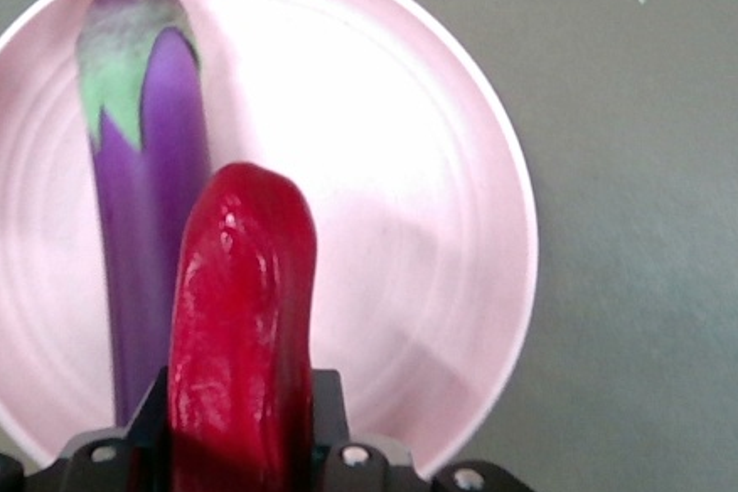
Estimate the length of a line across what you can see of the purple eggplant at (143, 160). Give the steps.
Physical size ≈ 3.2 cm
Endpoints: (93, 166), (206, 154)
Size in pixels = sqrt((206 - 93)^2 + (166 - 154)^2) = 114 px
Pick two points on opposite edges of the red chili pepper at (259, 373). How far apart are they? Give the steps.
Physical size ≈ 2.8 cm
Endpoints: (169, 370), (310, 376)
Size in pixels = sqrt((310 - 169)^2 + (376 - 370)^2) = 141 px
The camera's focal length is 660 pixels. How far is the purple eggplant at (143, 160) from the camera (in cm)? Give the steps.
Distance = focal length * physical size / size in pixels = 660 * 3.2 / 114 = 18.5 cm
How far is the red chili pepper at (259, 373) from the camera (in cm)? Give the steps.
Distance = focal length * physical size / size in pixels = 660 * 2.8 / 141 = 13.1 cm
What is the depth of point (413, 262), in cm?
22.2
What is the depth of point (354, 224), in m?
0.224
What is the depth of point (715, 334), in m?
0.225
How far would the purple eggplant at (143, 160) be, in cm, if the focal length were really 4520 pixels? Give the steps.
Distance = focal length * physical size / size in pixels = 4520 * 3.2 / 114 = 126.9 cm
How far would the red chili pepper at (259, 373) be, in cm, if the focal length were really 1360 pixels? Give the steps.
Distance = focal length * physical size / size in pixels = 1360 * 2.8 / 141 = 27.0 cm
